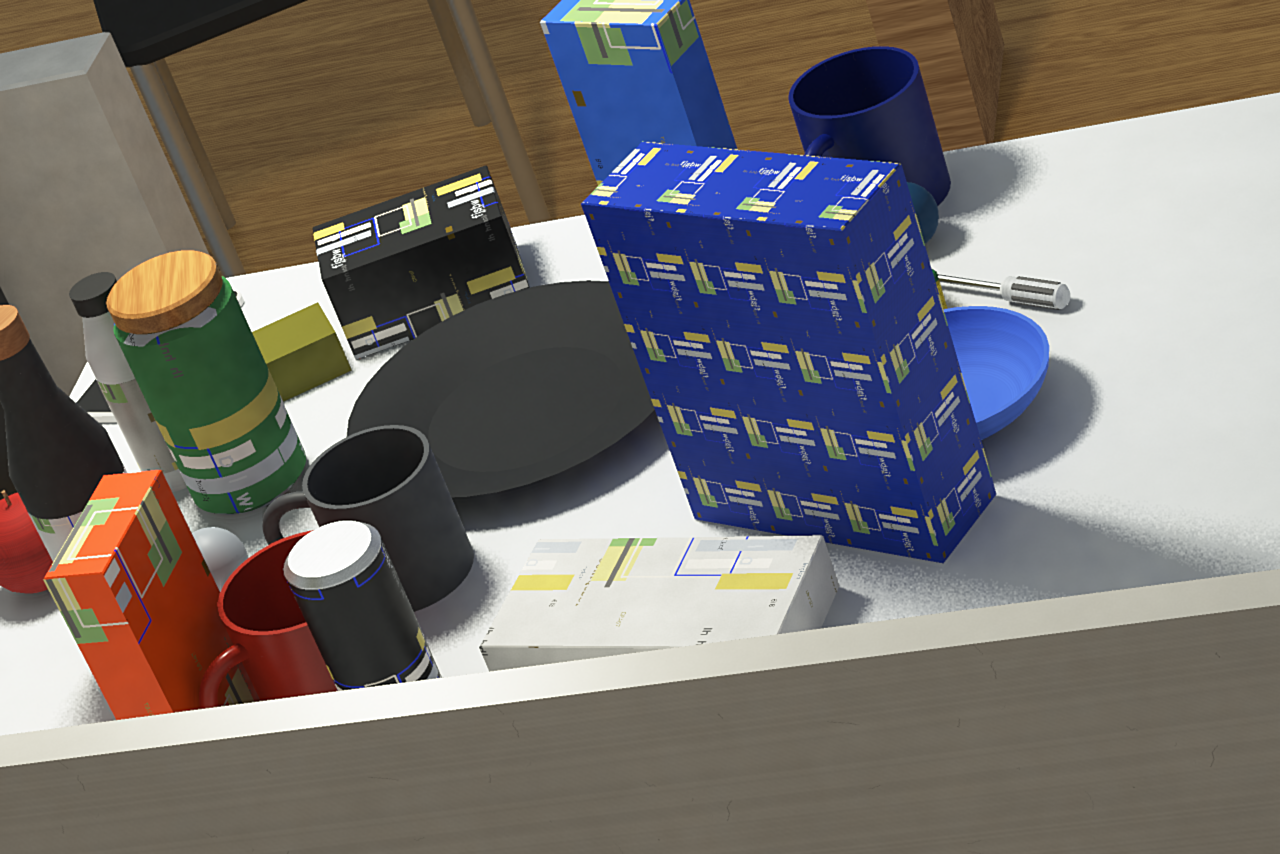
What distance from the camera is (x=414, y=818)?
1193 mm

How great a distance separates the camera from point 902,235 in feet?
5.018

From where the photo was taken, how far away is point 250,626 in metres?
1.661

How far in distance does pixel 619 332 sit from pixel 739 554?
304mm

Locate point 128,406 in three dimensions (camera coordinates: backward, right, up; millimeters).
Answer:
(-1856, -316, 13)

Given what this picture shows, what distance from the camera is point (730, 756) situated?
3.761 ft

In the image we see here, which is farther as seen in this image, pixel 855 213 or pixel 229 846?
pixel 855 213

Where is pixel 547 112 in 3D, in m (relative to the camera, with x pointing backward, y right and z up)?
(-4.097, -0.126, 0.429)

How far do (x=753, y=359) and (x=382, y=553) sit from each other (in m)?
0.221

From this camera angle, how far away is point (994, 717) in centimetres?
111.4

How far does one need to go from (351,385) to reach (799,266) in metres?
0.496

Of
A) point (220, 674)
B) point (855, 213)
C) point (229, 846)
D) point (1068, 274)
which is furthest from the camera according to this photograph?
point (1068, 274)

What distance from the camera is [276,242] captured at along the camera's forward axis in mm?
4025

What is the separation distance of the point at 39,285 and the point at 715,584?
2106 millimetres

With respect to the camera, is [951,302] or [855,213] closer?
[855,213]

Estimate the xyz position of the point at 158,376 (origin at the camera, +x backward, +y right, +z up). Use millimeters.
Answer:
(-1786, -287, 30)

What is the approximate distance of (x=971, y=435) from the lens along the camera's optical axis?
63.32 inches

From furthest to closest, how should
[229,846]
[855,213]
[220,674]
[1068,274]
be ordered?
1. [1068,274]
2. [220,674]
3. [855,213]
4. [229,846]

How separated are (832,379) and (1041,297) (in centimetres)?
24.9

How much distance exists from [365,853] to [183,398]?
2.080ft

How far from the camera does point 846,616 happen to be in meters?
1.591

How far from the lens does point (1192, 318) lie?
171.8 centimetres
